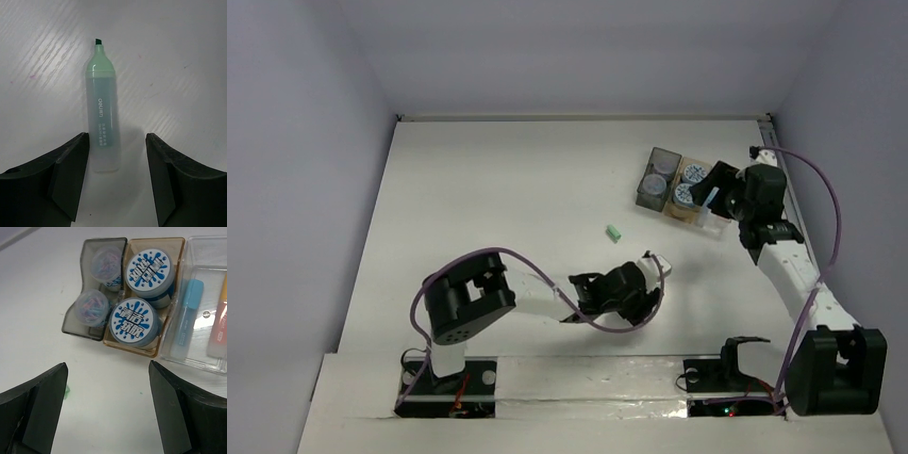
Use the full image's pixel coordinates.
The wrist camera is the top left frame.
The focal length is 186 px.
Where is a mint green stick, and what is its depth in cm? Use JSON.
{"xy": [102, 109], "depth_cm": 14.3}
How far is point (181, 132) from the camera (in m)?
0.165
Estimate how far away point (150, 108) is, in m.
0.160
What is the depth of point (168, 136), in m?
0.163
